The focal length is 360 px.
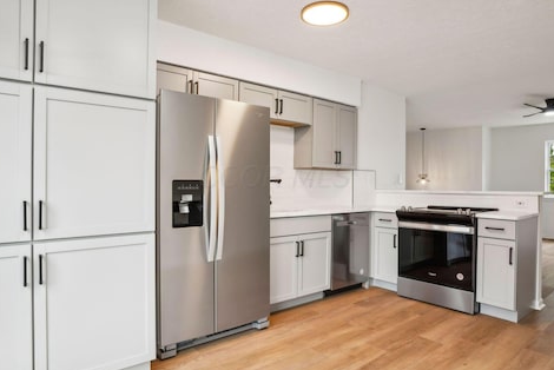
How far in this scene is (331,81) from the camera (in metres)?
4.16

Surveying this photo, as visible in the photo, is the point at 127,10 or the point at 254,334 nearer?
the point at 127,10

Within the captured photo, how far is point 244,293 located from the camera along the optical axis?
2810 millimetres

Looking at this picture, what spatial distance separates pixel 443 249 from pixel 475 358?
1.24 metres

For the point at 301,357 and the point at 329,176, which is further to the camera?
the point at 329,176

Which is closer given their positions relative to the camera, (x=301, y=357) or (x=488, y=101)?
(x=301, y=357)

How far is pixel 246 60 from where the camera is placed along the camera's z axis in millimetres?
3381

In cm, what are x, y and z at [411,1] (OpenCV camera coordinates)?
(97, -132, 253)

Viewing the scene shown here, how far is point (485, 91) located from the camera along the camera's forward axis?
5.11 m

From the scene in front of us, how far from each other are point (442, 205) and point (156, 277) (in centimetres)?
332

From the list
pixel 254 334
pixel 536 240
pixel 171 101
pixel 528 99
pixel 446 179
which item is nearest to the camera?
pixel 171 101

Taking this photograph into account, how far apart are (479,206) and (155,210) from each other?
3452 mm

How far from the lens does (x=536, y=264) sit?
3.65m

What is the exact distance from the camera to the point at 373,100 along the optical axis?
15.7 feet

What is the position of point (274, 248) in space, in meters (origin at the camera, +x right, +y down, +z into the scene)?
(-0.03, 0.58, 3.31)

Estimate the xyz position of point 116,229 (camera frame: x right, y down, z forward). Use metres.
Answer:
(-0.95, 0.26, 2.09)

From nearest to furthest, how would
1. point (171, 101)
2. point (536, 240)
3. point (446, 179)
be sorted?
point (171, 101) → point (536, 240) → point (446, 179)

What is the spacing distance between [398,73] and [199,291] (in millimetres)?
3373

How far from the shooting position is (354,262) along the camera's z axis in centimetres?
405

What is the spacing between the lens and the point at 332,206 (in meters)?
4.44

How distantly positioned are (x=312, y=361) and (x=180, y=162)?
165 cm

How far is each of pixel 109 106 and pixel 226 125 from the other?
0.85 meters

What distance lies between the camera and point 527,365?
8.10ft
